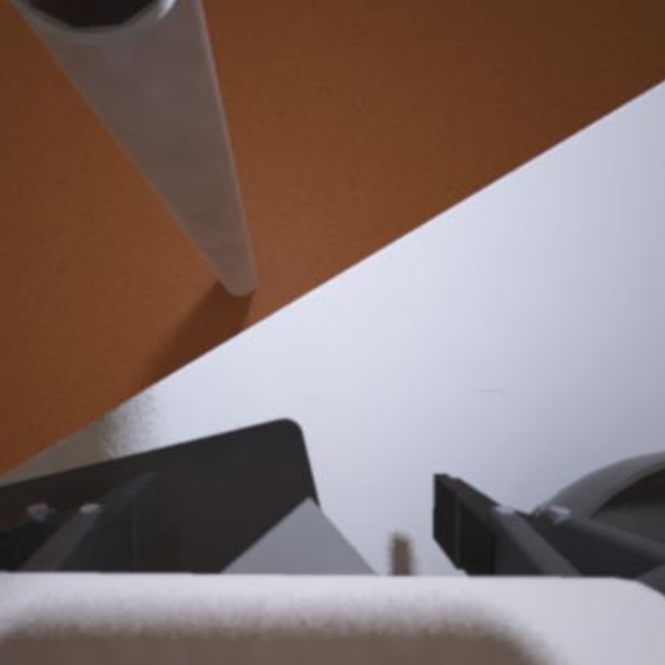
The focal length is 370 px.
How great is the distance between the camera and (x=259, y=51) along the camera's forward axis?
40.43 inches

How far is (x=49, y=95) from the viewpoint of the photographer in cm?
93.1

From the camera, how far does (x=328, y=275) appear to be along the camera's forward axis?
102.9 cm

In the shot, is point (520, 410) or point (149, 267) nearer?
point (520, 410)

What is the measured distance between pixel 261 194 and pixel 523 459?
0.951 m

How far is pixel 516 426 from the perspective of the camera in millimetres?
220

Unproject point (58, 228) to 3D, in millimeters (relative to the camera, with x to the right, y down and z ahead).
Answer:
(-718, -269, 916)

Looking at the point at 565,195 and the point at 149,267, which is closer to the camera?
the point at 565,195

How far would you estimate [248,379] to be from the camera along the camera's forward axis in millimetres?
196

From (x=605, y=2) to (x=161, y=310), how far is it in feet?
4.751

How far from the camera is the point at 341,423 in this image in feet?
0.667

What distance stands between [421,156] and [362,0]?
42.6 centimetres

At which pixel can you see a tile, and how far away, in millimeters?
(302, 549), 192 millimeters

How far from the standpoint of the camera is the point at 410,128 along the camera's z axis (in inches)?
42.72

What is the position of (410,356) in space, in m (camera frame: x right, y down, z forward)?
(0.041, 0.014, 0.211)

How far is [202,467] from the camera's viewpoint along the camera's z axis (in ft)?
0.620

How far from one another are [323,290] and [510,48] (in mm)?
1272
